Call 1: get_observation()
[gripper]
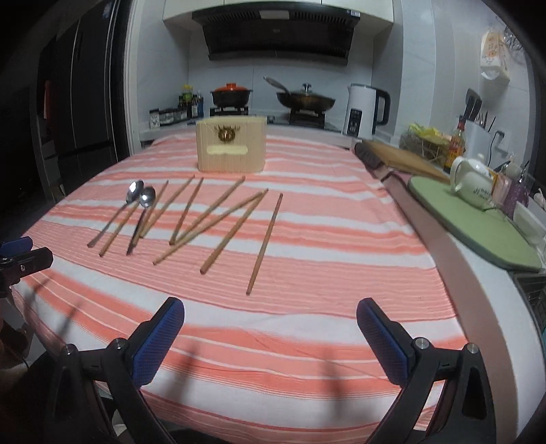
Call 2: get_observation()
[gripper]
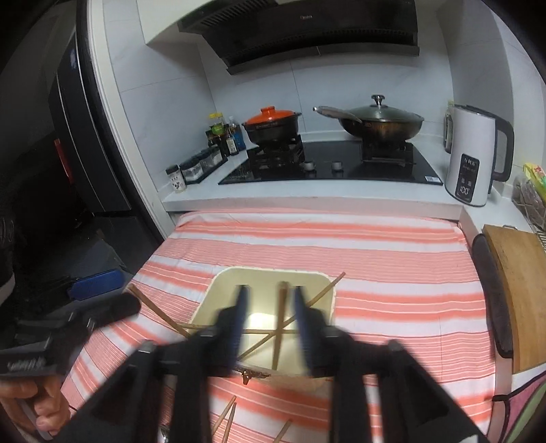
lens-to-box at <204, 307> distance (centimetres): 25.3
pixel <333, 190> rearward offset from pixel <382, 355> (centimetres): 47.6
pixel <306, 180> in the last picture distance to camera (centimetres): 61.1
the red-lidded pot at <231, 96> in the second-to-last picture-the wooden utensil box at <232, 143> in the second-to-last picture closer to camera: wooden utensil box
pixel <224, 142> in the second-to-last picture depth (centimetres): 43.3
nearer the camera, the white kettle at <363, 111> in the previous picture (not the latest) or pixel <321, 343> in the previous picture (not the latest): pixel <321, 343> in the previous picture (not the latest)
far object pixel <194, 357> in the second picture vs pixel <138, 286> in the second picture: pixel <138, 286> in the second picture
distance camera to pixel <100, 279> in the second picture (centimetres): 14.4
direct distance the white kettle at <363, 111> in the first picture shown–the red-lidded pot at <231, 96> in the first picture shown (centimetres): 68.5
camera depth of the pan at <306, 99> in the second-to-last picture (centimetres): 85.0
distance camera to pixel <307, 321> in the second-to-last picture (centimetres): 18.1
